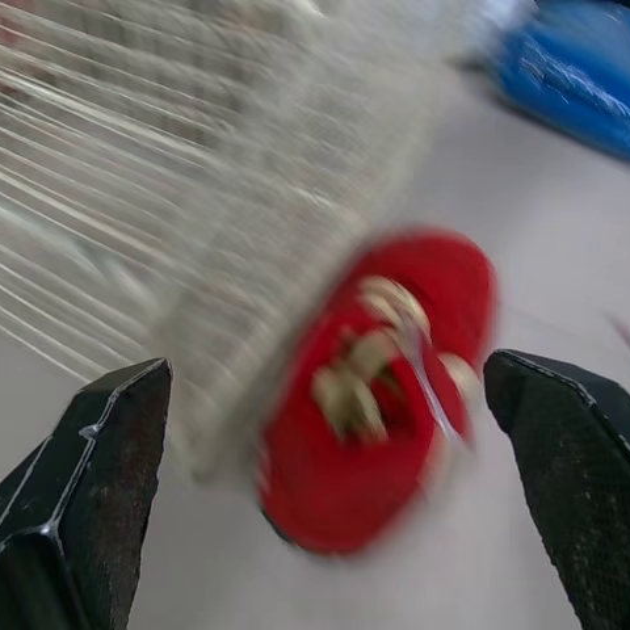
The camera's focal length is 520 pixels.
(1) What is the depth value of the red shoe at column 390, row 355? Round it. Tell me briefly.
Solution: The camera is separated from the red shoe at column 390, row 355 by 0.17 m.
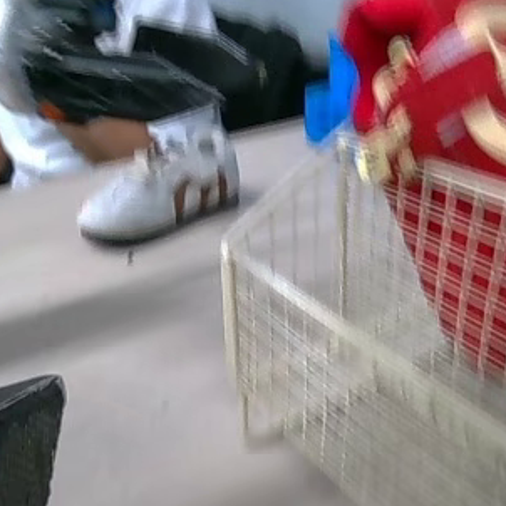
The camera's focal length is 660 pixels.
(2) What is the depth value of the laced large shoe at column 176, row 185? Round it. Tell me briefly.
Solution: The camera is separated from the laced large shoe at column 176, row 185 by 0.54 m.
